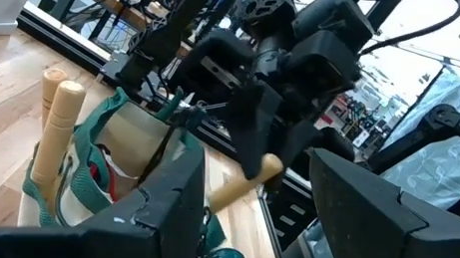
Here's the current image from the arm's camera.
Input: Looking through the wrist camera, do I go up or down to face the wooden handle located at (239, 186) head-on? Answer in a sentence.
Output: To point right at the wooden handle located at (239, 186), the image-frame shift for the gripper is down.
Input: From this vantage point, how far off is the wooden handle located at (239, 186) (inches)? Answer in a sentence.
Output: Measured from the camera, the wooden handle located at (239, 186) is 10.4 inches away.
